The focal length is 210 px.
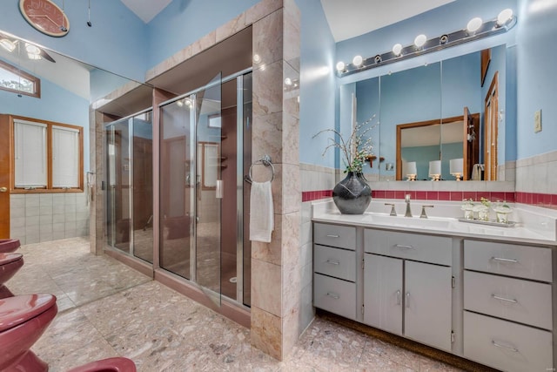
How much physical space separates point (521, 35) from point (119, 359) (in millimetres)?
3086

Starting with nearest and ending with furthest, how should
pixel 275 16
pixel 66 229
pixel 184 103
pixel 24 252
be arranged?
pixel 275 16 < pixel 24 252 < pixel 66 229 < pixel 184 103

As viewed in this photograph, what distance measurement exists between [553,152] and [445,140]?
0.69 meters

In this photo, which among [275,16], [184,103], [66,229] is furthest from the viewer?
[184,103]

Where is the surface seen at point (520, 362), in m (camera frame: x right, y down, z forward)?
(1.21, 0.89, 1.05)

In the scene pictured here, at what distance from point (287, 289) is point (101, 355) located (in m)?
1.23

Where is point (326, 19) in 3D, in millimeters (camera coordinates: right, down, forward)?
(442, -1523, 1928)

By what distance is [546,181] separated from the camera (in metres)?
1.15

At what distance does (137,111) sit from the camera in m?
2.59

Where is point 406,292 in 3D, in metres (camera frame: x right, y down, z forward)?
(0.81, 0.67, 1.33)

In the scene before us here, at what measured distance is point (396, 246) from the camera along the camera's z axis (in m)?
1.37

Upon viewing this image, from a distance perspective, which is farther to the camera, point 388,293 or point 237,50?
point 237,50

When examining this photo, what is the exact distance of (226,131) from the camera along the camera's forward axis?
1.96m

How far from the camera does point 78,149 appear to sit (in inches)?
73.5

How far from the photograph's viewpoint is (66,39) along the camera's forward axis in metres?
1.71

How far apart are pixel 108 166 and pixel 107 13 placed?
1.48 m

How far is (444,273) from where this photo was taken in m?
1.23

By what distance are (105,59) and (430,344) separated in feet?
11.0

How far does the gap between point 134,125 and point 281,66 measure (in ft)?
7.53

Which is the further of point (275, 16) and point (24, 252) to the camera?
point (24, 252)

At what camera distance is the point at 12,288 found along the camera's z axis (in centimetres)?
147

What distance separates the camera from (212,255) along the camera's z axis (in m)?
1.92

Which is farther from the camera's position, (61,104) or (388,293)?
(61,104)
